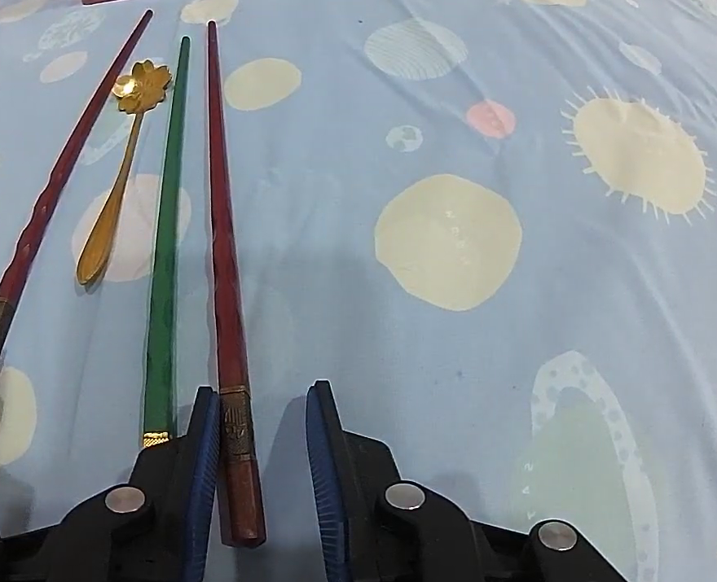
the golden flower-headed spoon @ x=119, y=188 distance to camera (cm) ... 17.0
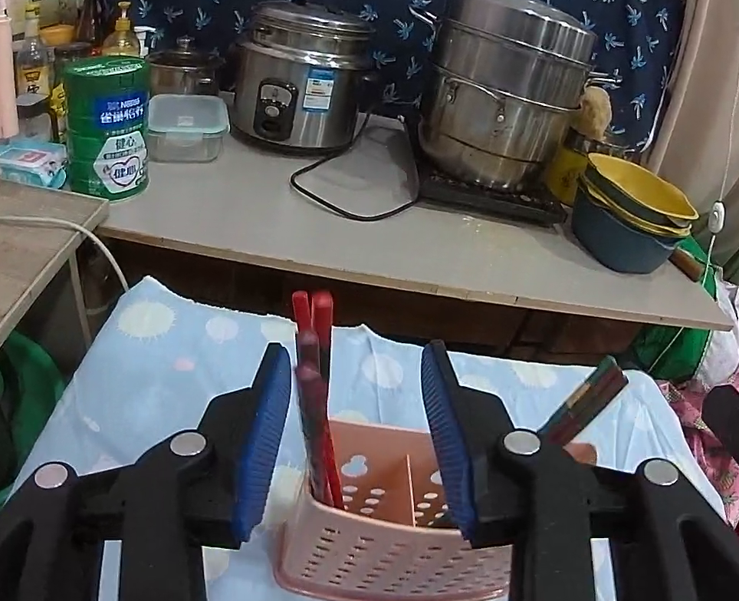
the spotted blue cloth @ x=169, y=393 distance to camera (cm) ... 39.9
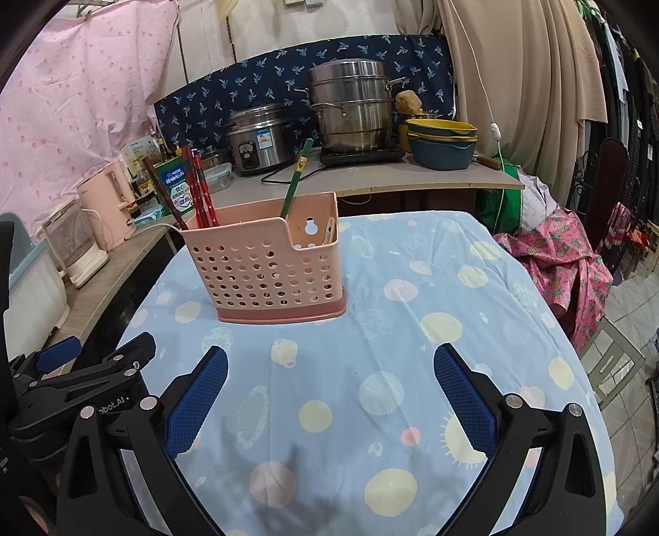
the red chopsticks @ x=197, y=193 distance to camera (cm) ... 29.1
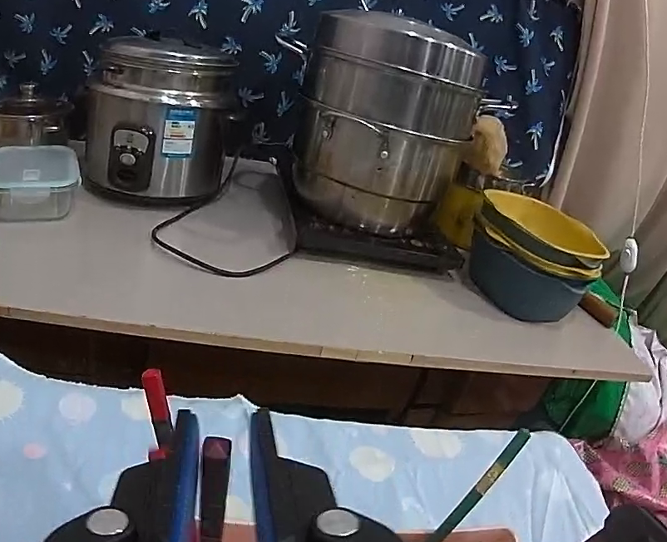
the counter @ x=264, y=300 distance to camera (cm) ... 63.1
